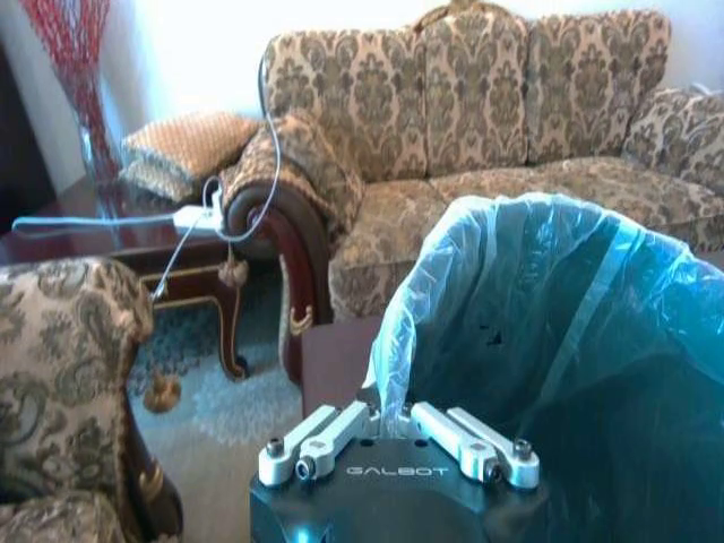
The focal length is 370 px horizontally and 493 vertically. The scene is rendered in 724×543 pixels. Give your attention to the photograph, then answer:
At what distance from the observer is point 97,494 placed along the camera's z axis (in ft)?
2.149

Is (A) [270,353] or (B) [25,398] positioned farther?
(A) [270,353]

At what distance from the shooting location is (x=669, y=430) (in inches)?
9.42

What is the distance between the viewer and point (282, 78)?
157.4cm

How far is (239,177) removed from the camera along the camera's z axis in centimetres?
116.3

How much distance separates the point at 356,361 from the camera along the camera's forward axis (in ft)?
2.529

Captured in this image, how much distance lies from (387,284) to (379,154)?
62.3cm

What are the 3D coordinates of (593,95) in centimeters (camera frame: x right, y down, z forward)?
(108.8, -65.8, 178.2)

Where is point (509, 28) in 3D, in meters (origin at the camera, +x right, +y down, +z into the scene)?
(0.657, -0.870, 1.720)

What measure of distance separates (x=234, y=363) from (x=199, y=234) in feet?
1.237

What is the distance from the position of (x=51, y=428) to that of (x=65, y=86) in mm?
1364

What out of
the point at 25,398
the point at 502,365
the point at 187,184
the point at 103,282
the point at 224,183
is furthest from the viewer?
the point at 187,184

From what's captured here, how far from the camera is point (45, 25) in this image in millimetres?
1446

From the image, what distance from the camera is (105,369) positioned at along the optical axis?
0.692 m

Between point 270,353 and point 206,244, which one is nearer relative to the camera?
point 206,244

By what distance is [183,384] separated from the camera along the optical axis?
139.5 cm

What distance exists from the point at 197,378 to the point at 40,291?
2.578ft

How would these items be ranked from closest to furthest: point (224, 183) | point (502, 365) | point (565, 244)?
point (565, 244), point (502, 365), point (224, 183)

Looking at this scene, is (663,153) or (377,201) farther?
(663,153)

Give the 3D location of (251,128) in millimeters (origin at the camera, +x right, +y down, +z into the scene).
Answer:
(-511, -481, 1591)

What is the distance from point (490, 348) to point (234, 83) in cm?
187.5

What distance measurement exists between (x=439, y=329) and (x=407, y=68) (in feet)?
5.355

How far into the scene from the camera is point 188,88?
1782 mm
